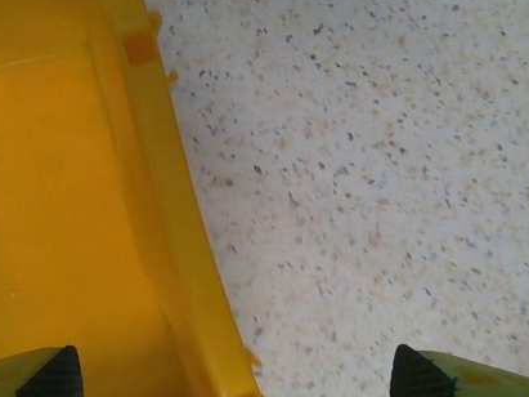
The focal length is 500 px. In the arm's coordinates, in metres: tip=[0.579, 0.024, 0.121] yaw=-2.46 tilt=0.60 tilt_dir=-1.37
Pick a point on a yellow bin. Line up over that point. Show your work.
Yellow bin: at (8, 209)
Going straight down, the gripper lands at: (203, 340)
Error right in the image ≈ -0.053 m
Error up in the image ≈ 0.031 m
Image right, in the arm's axes = (cos(yaw), sin(yaw)) = (cos(-2.46), sin(-2.46)) = (-0.777, -0.630)
Image up, in the arm's axes = (-sin(yaw), cos(yaw)) = (0.630, -0.777)
Move = error right * image right + error up * image up = -0.053 * (-0.777, -0.630) + 0.031 * (0.630, -0.777) = (0.061, 0.009) m
New position = tip + move = (0.579, 0.024) + (0.061, 0.009) = (0.640, 0.033) m
Length of the move = sqrt(0.061^2 + 0.009^2) = 0.062 m
Lined up already (within 0.02 m)? 0.062 >= 0.02, so no
